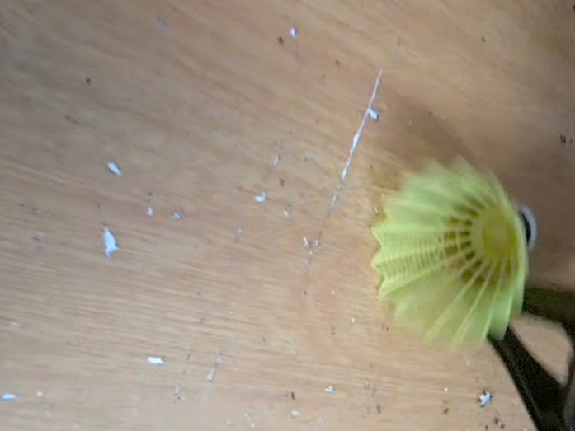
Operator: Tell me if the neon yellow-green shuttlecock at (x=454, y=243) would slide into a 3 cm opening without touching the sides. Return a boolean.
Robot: False
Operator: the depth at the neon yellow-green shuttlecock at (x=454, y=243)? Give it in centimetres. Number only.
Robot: 24.4
